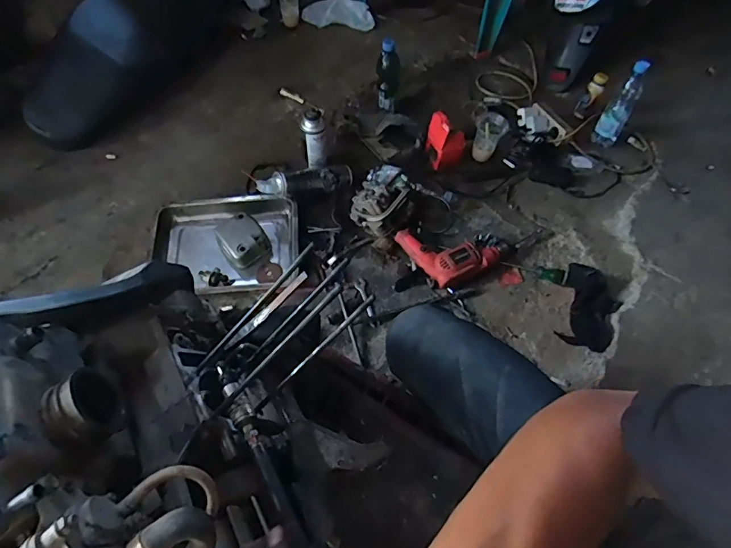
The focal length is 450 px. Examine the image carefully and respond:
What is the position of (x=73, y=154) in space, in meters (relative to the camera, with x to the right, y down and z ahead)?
(-0.830, -0.340, 1.279)

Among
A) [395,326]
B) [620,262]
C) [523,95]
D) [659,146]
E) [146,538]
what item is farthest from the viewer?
[523,95]

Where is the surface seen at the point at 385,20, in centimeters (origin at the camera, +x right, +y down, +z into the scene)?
(7.2, -89.9, 159.6)

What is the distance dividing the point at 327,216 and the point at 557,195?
61.7 cm

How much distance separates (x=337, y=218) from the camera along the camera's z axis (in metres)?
1.136

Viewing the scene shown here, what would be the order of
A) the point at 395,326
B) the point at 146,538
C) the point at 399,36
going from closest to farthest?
the point at 146,538 → the point at 395,326 → the point at 399,36

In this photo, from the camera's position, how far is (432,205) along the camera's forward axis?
1.155 m

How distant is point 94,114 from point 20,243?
464 millimetres

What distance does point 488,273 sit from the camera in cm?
107.4

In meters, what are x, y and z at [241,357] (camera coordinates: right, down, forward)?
(-0.137, 0.092, 0.495)

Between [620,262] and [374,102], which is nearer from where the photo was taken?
[620,262]

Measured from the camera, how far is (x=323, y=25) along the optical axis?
165.6cm

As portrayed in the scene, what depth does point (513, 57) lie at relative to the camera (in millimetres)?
1530

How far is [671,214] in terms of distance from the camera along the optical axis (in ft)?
3.696

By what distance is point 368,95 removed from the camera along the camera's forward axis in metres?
1.397

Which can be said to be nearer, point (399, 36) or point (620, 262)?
point (620, 262)

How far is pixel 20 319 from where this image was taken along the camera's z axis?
14.75 inches

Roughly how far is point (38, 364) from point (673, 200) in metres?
1.362

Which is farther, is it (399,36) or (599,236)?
(399,36)

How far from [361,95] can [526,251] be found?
0.718 m

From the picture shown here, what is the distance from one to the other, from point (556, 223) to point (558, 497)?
990 mm

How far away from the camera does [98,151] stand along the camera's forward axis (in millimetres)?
1292

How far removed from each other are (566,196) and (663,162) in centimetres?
32.6
